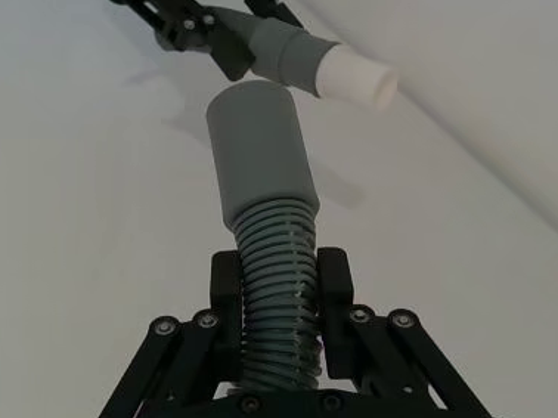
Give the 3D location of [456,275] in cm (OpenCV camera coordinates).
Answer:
(11.1, 4.2, 36.5)

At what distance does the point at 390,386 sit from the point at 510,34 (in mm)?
390

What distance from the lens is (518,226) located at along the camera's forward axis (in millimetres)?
410

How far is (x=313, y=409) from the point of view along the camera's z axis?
117mm

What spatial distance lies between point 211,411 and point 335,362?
0.136ft

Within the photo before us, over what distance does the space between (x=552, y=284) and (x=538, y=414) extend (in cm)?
10.0

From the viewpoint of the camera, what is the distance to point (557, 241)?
406 mm

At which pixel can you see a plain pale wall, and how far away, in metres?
[551, 3], 0.409 metres

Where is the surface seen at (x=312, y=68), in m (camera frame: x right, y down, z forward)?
(0.014, -0.060, 0.250)

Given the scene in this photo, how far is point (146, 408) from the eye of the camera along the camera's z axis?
0.131m

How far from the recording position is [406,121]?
1.633ft

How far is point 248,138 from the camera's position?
0.562 feet

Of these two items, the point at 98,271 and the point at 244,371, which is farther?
the point at 98,271

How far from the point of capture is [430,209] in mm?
413

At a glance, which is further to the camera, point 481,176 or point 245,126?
point 481,176

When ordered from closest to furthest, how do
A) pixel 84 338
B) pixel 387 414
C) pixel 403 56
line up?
pixel 387 414, pixel 84 338, pixel 403 56

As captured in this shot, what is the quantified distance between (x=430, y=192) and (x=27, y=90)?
29.8cm

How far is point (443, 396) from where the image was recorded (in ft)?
0.431
